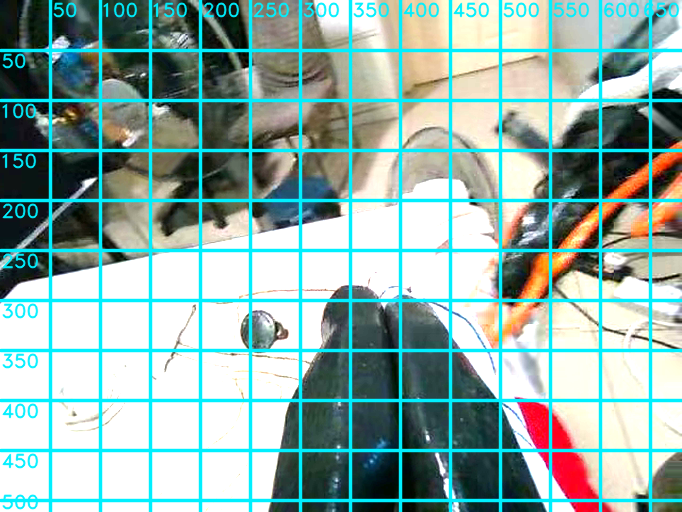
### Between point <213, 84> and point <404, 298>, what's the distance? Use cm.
90.8 centimeters

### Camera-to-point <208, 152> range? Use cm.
94.6 centimeters

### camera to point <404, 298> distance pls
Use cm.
8.7 centimeters

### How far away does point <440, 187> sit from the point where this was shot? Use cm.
47.0 centimeters

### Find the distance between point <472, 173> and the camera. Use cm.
100.5 centimeters

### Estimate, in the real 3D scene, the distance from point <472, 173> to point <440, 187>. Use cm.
58.1 centimeters

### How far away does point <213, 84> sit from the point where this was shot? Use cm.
87.3 centimeters

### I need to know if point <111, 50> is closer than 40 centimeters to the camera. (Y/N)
N

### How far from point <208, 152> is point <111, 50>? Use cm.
25.6 centimeters

